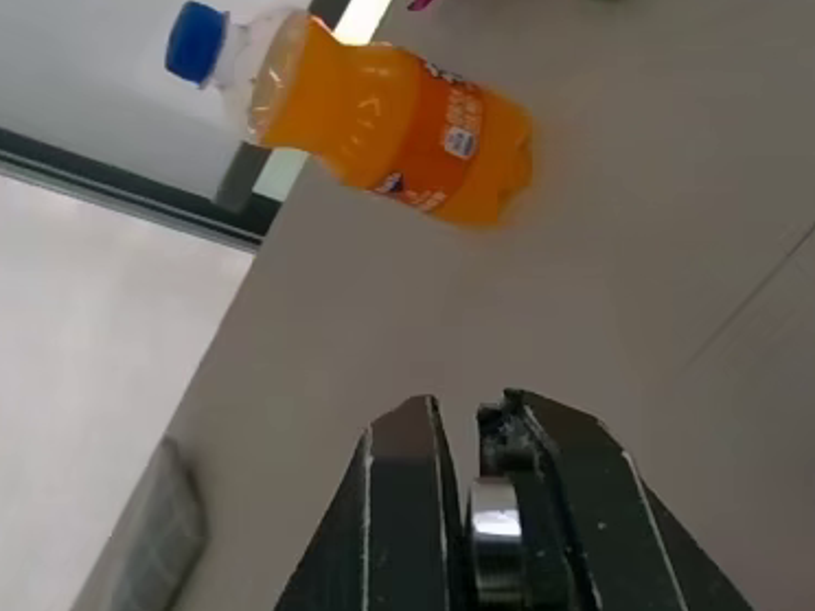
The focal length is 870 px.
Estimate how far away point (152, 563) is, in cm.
65.9
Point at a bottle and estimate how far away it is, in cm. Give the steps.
Position in the image: (408, 132)
Edge pixels: (172, 36), (526, 178)
Size in pixels = sqrt((526 - 172)**2 + (178 - 36)**2) = 381 px
Physical size ~ 16.3 cm
Depth = focal length * physical size / size in pixels = 870 * 16.3 / 381 = 37.2 cm
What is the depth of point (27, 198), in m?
0.879
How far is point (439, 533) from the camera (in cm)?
6.9
